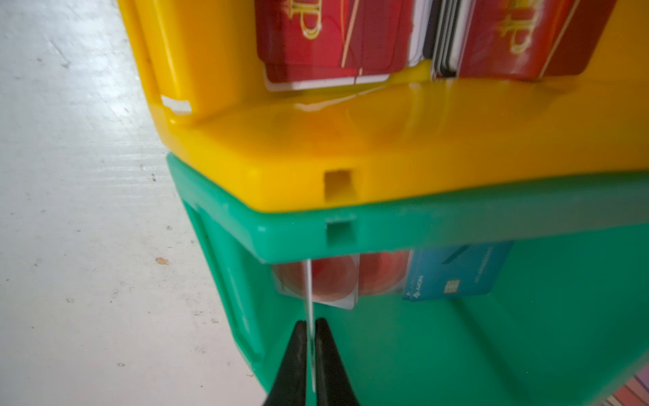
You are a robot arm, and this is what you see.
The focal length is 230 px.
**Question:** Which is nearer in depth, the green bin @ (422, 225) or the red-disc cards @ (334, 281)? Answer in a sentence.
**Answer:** The green bin sits closer.

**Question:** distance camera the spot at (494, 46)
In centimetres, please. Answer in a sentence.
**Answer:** That's 8.5 centimeters.

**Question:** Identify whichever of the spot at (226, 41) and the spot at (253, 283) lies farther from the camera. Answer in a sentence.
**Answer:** The spot at (253, 283) sits farther back.

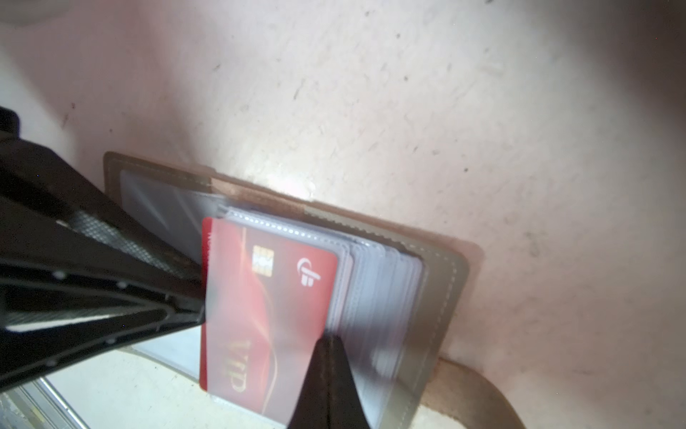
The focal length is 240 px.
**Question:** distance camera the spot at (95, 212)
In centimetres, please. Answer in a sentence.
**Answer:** That's 8.5 centimeters.

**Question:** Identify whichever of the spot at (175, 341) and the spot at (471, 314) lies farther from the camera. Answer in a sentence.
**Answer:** The spot at (175, 341) sits farther back.

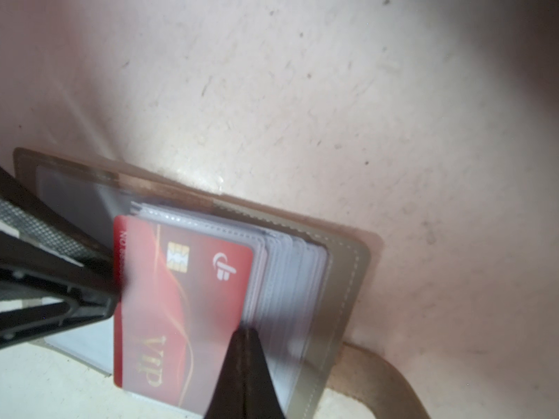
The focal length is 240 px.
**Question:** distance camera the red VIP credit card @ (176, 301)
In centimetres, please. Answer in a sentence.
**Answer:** That's 9.0 centimeters.

